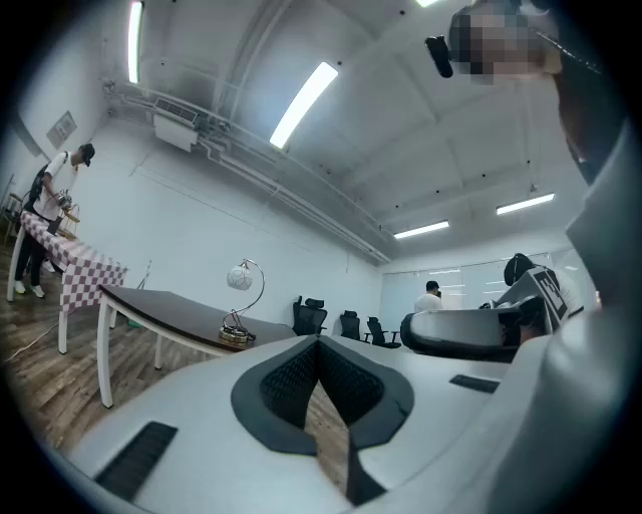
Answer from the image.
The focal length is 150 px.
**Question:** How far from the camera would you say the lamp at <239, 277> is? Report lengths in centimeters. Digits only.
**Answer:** 63

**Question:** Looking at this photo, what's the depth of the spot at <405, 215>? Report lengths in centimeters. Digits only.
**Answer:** 316

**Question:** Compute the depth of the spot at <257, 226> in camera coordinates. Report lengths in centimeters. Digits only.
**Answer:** 251

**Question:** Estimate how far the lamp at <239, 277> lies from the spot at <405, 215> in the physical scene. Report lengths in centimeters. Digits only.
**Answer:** 360

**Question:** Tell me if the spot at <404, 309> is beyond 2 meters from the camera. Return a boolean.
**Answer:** true

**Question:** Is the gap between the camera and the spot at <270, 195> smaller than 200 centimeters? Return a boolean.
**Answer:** false

